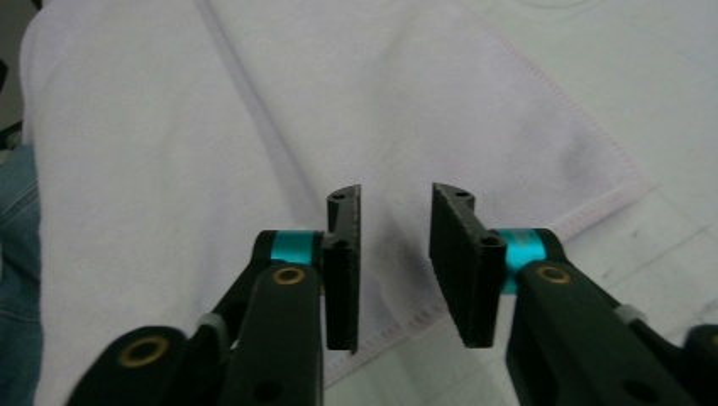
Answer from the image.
Measured from the camera, the spot at pixel (283, 273) is 7.1 cm away.
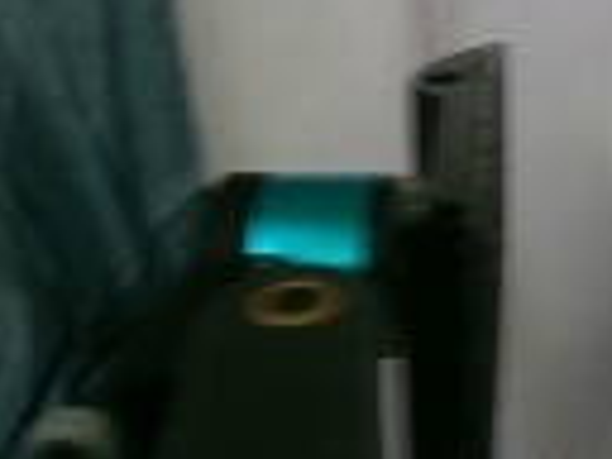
Measured from the camera, the spot at pixel (566, 88) is 17.9 cm away.
